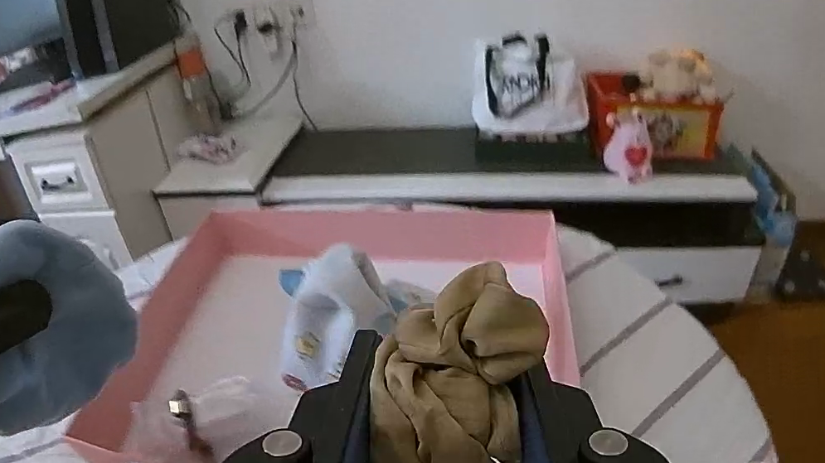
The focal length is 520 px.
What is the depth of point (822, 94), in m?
1.286
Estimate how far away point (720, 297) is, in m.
1.281
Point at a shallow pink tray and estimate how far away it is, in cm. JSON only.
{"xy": [214, 318], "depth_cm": 37.6}
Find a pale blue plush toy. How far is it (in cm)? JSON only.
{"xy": [39, 381], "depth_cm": 13.1}
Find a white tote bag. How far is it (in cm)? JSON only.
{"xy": [527, 86], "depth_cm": 125.4}
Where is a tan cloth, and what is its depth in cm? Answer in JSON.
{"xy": [439, 396], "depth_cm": 9.6}
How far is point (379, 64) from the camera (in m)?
1.380
